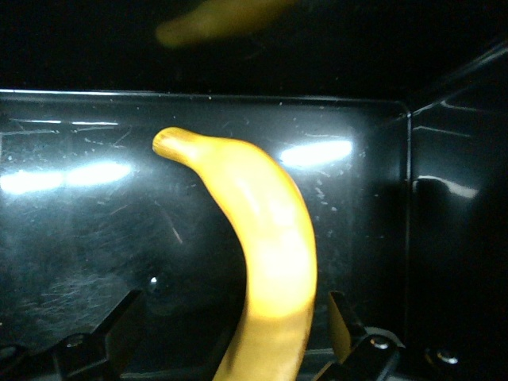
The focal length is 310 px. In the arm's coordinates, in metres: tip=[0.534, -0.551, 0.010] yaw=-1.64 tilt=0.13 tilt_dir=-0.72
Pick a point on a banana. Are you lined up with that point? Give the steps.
Banana: pixel (267, 237)
Going straight down, the gripper lands at: (237, 310)
Error right in the picture ≈ 0.014 m
Error up in the picture ≈ 0.041 m
Picture right, in the arm's axes = (cos(yaw), sin(yaw)) = (cos(-1.64), sin(-1.64)) = (-0.069, -0.998)
Picture up, in the arm's axes = (-sin(yaw), cos(yaw)) = (0.998, -0.069)
Move = error right × picture right + error up × picture up = 0.014 × (-0.069, -0.998) + 0.041 × (0.998, -0.069) = (0.040, -0.017) m
New position = tip + move = (0.534, -0.551) + (0.040, -0.017) = (0.574, -0.568) m
Length of the move = √(0.040² + (-0.017)²) = 0.043 m
Lined up (within 0.02 m)? 0.043 ≥ 0.02, so no
